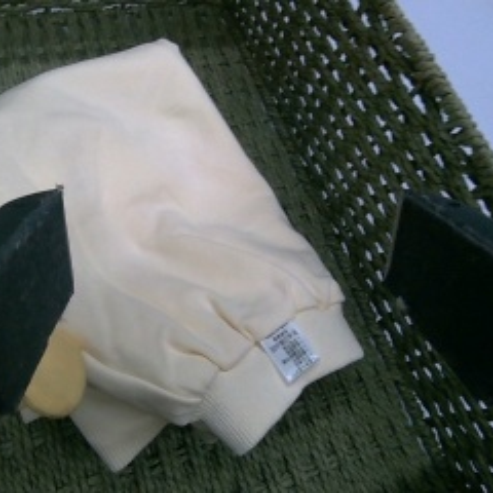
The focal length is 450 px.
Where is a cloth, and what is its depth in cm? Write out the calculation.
Pixel: (202, 315)
Edge pixels: (0, 95), (241, 453)
Apparent size = sqrt((241 - 0)^2 + (453 - 95)^2) = 432 px
True size ≈ 18.6 cm
Depth = focal length * true size / apparent size = 450 * 18.6 / 432 = 19.4 cm
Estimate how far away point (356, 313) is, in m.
0.25
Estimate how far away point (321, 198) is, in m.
0.27
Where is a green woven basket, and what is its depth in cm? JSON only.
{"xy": [329, 89], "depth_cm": 23.9}
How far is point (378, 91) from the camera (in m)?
0.20
